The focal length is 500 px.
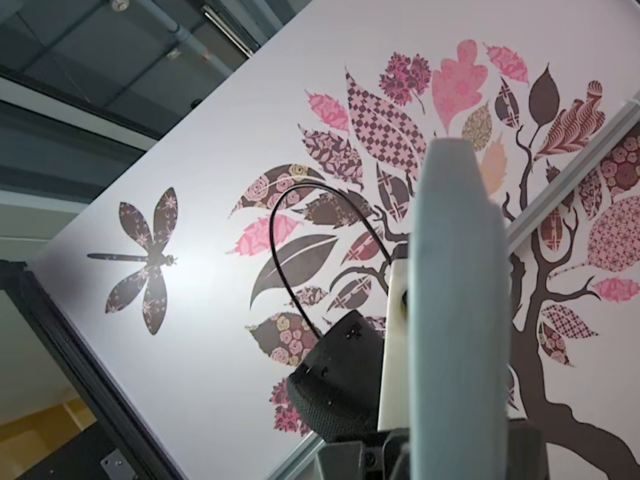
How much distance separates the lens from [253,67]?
862mm

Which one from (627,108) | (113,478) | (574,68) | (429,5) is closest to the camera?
(627,108)

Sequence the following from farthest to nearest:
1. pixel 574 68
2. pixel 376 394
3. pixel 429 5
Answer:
1. pixel 429 5
2. pixel 574 68
3. pixel 376 394

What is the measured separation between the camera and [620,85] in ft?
2.317

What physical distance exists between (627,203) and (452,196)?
79.3 centimetres

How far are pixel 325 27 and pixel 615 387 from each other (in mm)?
716

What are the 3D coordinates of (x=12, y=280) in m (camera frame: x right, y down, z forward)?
(-0.434, 0.049, 0.905)

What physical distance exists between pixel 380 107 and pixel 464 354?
0.783 meters

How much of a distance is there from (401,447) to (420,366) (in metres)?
0.189

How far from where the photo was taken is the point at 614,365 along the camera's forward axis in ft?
2.296

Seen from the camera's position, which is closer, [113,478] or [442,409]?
[442,409]

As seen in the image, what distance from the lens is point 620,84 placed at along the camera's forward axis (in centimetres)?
70.6

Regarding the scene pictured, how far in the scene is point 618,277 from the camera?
701 mm

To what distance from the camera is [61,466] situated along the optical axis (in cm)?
94.5

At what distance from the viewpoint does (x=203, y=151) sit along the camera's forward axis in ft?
2.873

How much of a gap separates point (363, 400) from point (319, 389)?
28 millimetres

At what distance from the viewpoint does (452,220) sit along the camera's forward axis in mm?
60

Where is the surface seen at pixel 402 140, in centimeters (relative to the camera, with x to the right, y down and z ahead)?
(13.6, -15.2, 79.6)

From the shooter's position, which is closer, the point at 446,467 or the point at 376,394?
the point at 446,467

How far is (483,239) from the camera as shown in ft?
0.193

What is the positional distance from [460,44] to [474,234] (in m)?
0.808

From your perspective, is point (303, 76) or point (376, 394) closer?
point (376, 394)

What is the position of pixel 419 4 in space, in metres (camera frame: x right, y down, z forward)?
(0.166, -0.370, 0.797)
